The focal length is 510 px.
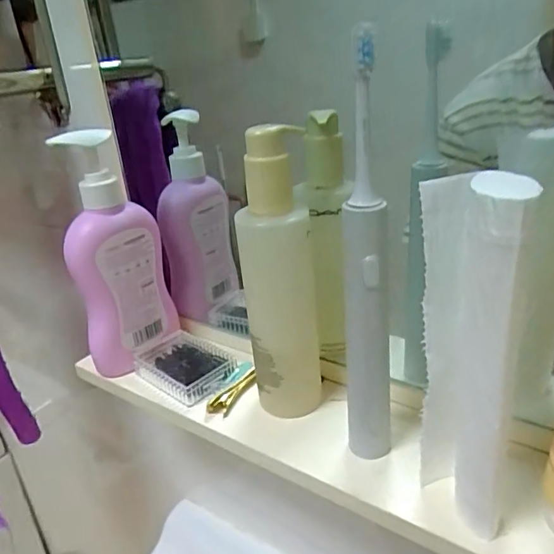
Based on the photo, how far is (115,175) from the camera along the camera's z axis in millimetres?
406

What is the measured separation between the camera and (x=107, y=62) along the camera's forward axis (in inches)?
21.38

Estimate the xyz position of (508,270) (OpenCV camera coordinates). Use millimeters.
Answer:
(92, -3, 201)

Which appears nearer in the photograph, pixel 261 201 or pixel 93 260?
pixel 261 201

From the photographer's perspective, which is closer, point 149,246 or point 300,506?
point 149,246

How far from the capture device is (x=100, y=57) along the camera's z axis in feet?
1.76

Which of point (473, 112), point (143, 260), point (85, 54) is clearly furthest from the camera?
point (473, 112)

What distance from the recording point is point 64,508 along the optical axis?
117.8cm

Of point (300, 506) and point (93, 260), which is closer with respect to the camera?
point (93, 260)

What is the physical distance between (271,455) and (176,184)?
257mm

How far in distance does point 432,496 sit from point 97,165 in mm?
328

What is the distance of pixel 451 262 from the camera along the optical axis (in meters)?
0.24

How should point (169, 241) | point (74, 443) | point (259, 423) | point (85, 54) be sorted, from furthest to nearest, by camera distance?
point (74, 443) → point (85, 54) → point (169, 241) → point (259, 423)

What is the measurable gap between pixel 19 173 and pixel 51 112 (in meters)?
0.34

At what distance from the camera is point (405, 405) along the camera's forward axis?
359 millimetres

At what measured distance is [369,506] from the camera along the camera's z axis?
0.29 meters

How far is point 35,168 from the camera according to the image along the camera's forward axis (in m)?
0.78

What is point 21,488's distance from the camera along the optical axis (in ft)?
3.75

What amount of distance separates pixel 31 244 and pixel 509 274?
0.77 meters

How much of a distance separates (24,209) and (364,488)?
818 millimetres

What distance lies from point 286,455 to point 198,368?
10.7cm

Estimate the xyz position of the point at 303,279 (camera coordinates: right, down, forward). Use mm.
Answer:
(18, 2, 338)

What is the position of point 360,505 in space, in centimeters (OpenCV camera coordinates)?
(4.9, 13.5, 29.7)
